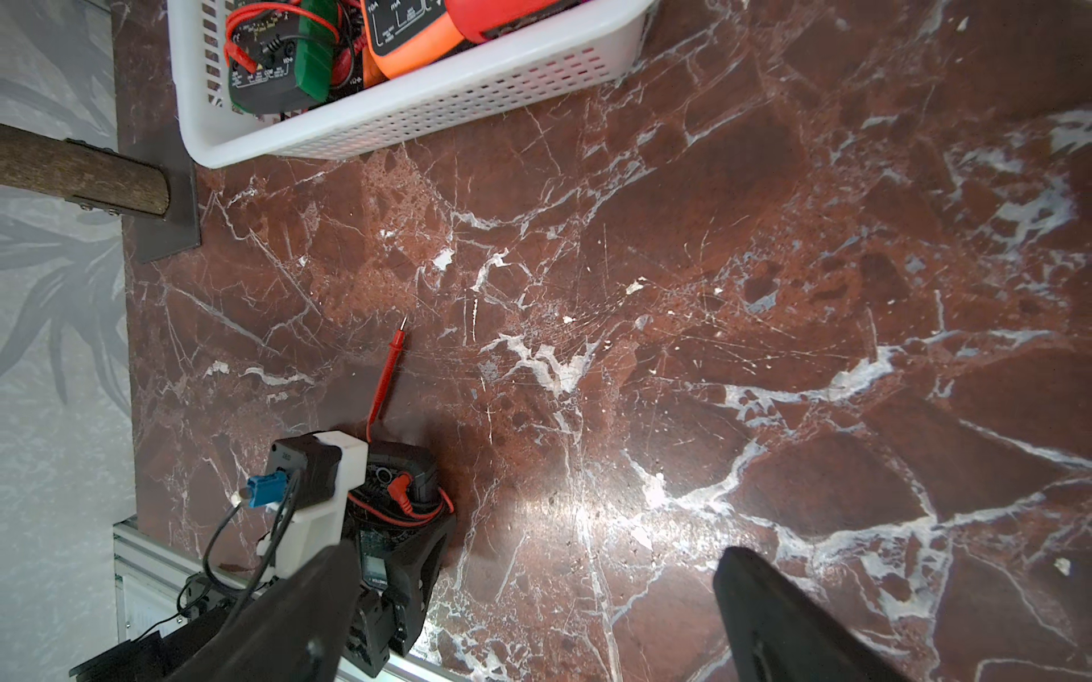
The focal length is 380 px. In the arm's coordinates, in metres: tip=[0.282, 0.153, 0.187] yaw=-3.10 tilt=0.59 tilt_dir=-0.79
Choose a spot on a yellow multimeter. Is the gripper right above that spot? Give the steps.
Yellow multimeter: pixel (411, 29)
Going straight down, the gripper lands at: (645, 413)
Gap right in the image ~ -0.120 m
Gap up in the image ~ 0.214 m
Image right, in the arm's axes = (cos(yaw), sin(yaw)) = (cos(-3.10), sin(-3.10)) = (-0.999, -0.042)
Image up, in the arm's axes = (-sin(yaw), cos(yaw)) = (0.042, -0.999)
Move = gap right * image right + gap up * image up = -0.120 * (-0.999, -0.042) + 0.214 * (0.042, -0.999) = (0.129, -0.209) m
Goal = tip + move = (0.282, 0.153) + (0.129, -0.209) = (0.411, -0.056) m
Length of the move = sqrt(0.129**2 + (-0.209)**2) = 0.246 m
Lined up (within 0.02 m)? 0.246 >= 0.02, so no
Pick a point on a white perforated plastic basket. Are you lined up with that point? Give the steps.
White perforated plastic basket: pixel (324, 133)
Going straight down, the gripper lands at: (645, 413)
Gap right in the image ~ -0.172 m
Gap up in the image ~ 0.162 m
Image right, in the arm's axes = (cos(yaw), sin(yaw)) = (cos(-3.10), sin(-3.10)) = (-0.999, -0.042)
Image up, in the arm's axes = (-sin(yaw), cos(yaw)) = (0.042, -0.999)
Move = gap right * image right + gap up * image up = -0.172 * (-0.999, -0.042) + 0.162 * (0.042, -0.999) = (0.179, -0.155) m
Goal = tip + move = (0.282, 0.153) + (0.179, -0.155) = (0.461, -0.002) m
Length of the move = sqrt(0.179**2 + (-0.155)**2) = 0.237 m
Lined up (within 0.02 m)? 0.237 >= 0.02, so no
